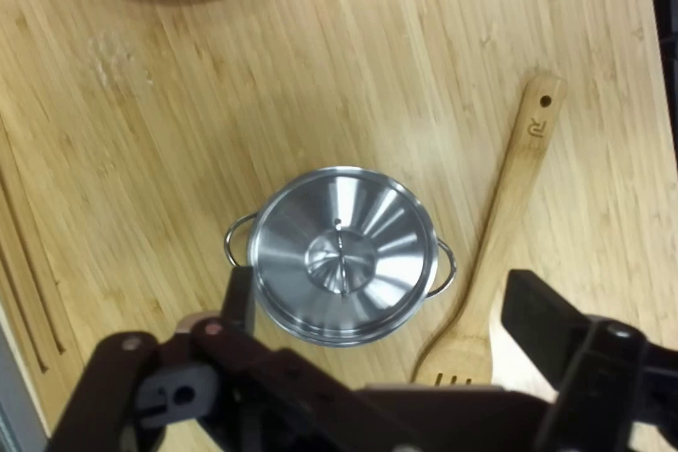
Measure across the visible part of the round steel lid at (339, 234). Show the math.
Physical size ~ 11.7 cm
Edge pixels: (327, 168), (360, 343)
Size in the image = sqrt((360 - 327)**2 + (343 - 168)**2) = 178 px
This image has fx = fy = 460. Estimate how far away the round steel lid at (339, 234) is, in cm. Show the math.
Distance = focal length * physical size / size in the image = 460 * 11.7 / 178 = 30.2 cm
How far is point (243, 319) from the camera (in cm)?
12.5
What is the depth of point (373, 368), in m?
0.385
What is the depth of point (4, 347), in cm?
32.6
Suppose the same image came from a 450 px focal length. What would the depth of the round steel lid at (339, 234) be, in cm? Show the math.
Distance = focal length * physical size / size in the image = 450 * 11.7 / 178 = 29.6 cm
